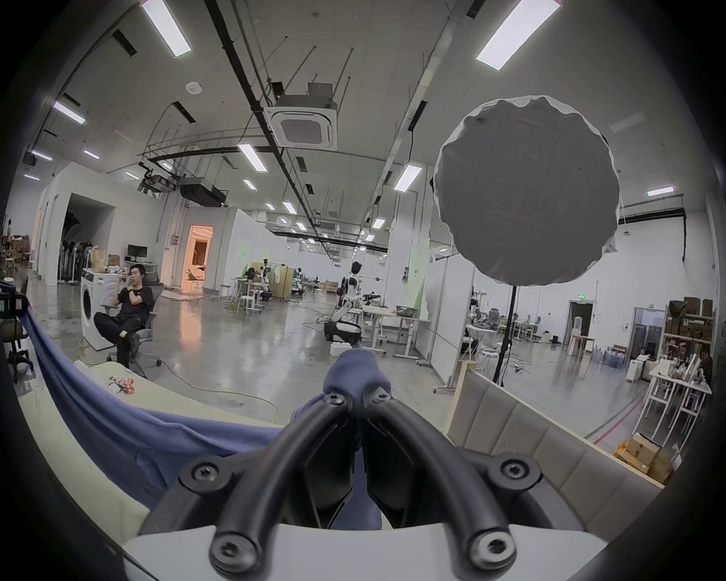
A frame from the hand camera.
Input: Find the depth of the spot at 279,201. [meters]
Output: 6.725
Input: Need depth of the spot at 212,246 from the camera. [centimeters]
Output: 560.7
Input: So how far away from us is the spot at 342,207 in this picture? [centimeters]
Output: 710.2
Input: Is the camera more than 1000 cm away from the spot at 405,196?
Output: no
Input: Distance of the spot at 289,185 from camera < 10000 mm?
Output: yes
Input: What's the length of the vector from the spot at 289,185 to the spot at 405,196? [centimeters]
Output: 367.7
